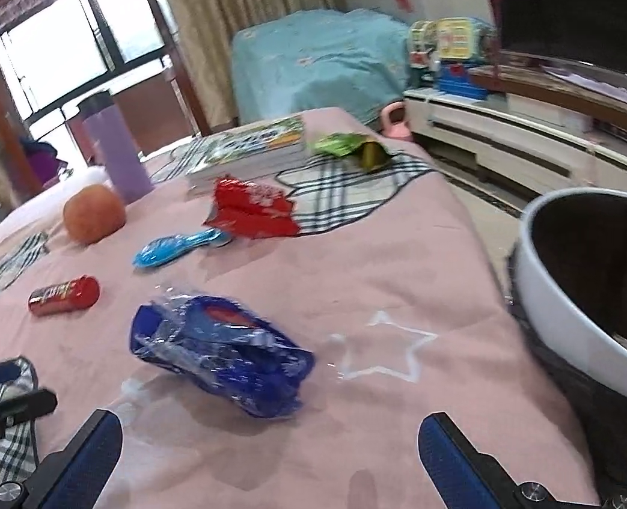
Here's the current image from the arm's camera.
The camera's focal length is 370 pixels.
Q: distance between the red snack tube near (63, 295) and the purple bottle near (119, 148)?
30.1 cm
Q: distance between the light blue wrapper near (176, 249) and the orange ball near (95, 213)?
20.0 cm
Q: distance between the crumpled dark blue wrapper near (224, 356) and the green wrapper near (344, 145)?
32.6 cm
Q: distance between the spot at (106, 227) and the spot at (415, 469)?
47.8 cm
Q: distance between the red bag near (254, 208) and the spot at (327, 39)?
177.3 cm
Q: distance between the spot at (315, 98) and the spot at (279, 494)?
167.4 cm
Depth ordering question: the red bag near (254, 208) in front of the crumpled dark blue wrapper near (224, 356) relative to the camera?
nope
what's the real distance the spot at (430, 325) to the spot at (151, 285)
24.2 cm
